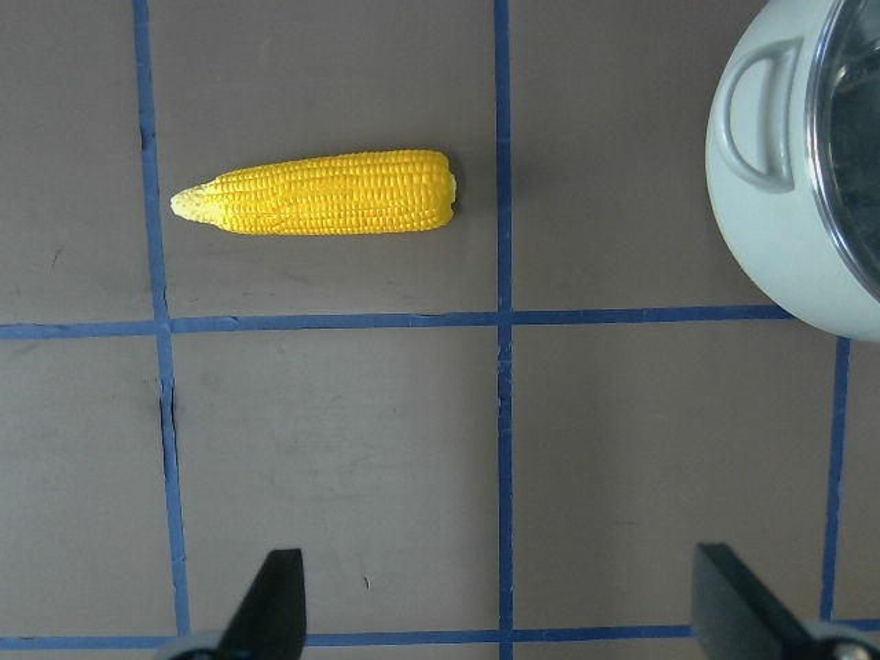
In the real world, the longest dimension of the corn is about 0.182 m.
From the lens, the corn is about 0.393 m away.
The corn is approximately 0.046 m in width.
